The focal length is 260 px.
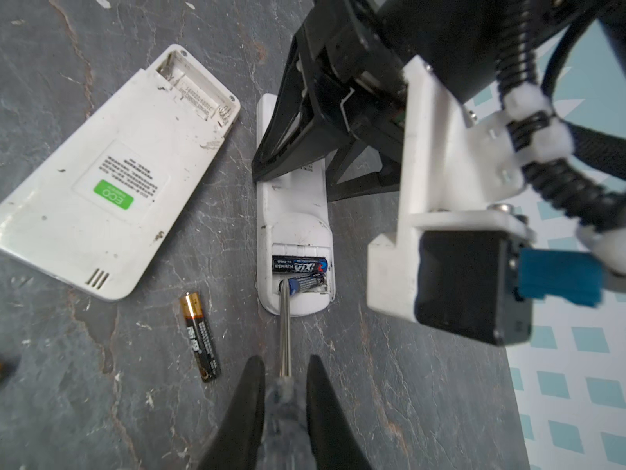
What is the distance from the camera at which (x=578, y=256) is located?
7.7cm

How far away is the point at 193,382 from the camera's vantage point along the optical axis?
134 millimetres

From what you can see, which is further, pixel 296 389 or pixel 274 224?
pixel 274 224

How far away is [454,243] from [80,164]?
0.15 meters

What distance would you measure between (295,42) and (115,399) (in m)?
0.18

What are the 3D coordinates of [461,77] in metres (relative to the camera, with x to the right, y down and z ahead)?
(0.059, -0.059, 0.110)

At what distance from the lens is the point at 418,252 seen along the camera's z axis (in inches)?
3.91

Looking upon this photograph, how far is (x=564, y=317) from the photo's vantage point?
0.43 meters

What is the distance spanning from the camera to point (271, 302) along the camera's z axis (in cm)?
16.3

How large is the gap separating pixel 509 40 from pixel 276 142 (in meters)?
0.11

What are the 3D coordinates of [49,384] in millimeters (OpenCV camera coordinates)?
(-106, 56, 98)

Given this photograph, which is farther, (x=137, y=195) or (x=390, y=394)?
(x=390, y=394)

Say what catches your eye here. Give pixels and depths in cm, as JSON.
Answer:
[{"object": "wide remote", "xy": [111, 175], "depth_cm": 11.1}, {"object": "narrow remote", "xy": [293, 228], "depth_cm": 17.5}, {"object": "gold-ended battery", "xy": [199, 337], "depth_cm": 13.1}]

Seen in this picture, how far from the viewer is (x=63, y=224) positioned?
96 mm

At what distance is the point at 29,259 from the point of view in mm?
88

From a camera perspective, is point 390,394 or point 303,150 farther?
point 390,394

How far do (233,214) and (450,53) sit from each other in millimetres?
133

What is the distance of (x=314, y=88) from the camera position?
0.368 feet
